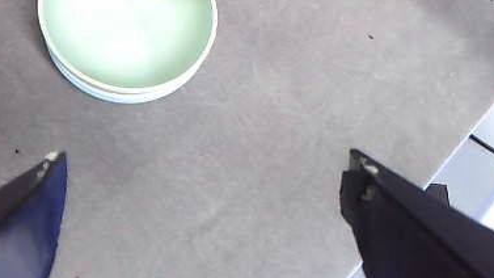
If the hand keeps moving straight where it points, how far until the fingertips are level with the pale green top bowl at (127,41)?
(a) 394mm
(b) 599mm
a
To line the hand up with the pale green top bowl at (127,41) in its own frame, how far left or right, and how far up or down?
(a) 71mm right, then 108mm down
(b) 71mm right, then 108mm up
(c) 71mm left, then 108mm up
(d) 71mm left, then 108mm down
d
